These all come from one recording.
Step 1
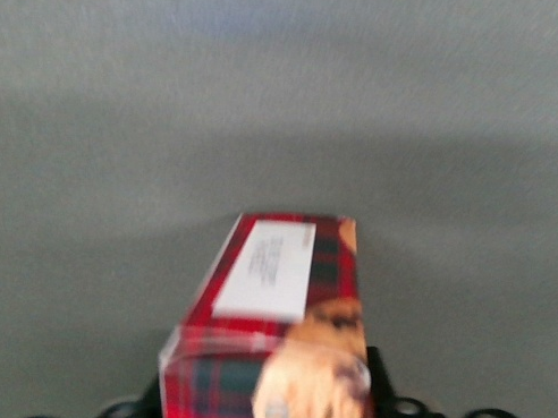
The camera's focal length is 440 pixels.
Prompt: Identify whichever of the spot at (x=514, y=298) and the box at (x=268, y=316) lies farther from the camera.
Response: The spot at (x=514, y=298).

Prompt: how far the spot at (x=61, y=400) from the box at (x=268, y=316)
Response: ~130 mm.

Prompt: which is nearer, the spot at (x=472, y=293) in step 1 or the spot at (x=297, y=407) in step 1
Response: The spot at (x=297, y=407) in step 1.

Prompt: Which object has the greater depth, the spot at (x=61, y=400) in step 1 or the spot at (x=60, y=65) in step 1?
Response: The spot at (x=61, y=400) in step 1.

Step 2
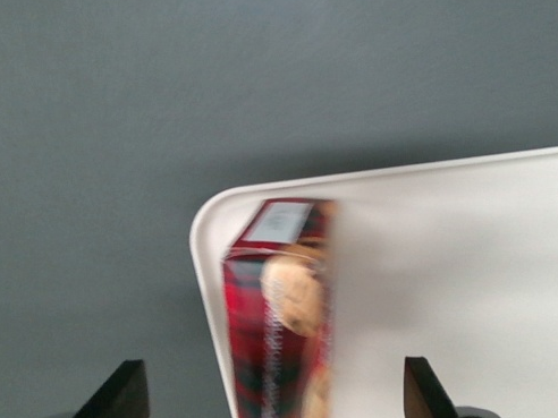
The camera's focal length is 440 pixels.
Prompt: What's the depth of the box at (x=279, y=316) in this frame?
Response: ~123 mm.

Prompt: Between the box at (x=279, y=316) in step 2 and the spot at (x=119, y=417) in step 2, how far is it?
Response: ~56 mm.

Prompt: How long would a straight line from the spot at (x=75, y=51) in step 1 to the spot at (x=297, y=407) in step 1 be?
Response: ~123 mm.

